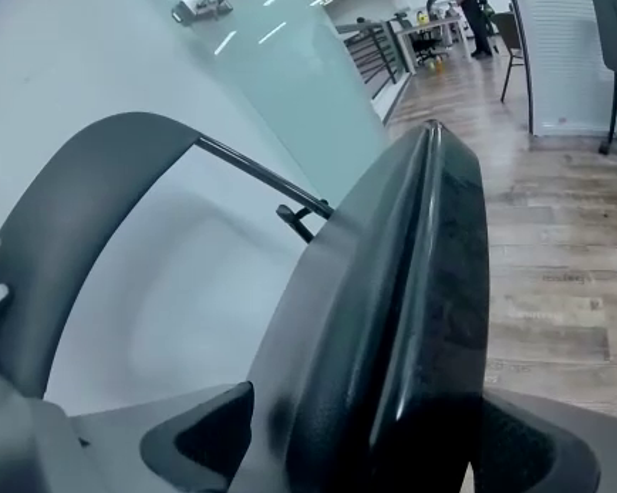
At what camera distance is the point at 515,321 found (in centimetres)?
40.5

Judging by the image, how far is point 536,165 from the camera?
649 mm

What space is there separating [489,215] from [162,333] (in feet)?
3.666

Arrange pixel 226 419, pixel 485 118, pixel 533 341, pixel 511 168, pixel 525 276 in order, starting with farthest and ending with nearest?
1. pixel 485 118
2. pixel 511 168
3. pixel 525 276
4. pixel 533 341
5. pixel 226 419

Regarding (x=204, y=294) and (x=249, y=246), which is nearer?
(x=204, y=294)

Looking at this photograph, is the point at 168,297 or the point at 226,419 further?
the point at 168,297

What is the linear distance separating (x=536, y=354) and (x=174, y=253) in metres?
0.960

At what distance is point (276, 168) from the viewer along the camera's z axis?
74.8 centimetres

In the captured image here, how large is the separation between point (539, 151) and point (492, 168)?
309 mm

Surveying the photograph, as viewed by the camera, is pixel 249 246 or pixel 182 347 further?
pixel 249 246

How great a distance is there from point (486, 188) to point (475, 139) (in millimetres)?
499

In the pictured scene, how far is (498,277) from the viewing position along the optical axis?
0.512 metres

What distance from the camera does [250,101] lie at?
2.195 ft

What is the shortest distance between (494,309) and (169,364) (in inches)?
35.02

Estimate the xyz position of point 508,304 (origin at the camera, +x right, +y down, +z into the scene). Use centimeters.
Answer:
(58.2, 15.3, 44.6)

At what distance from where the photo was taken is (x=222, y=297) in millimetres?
564

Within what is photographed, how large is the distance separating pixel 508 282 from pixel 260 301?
783 mm

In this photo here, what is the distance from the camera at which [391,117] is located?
187.5 centimetres

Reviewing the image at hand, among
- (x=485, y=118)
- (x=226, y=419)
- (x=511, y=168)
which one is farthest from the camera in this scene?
(x=485, y=118)

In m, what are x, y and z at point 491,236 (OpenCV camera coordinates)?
(0.651, -0.062, 0.611)

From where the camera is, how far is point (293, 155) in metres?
0.747

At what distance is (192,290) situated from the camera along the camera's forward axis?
51.3cm

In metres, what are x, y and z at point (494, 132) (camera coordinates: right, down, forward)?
(1.056, -0.751, 0.953)
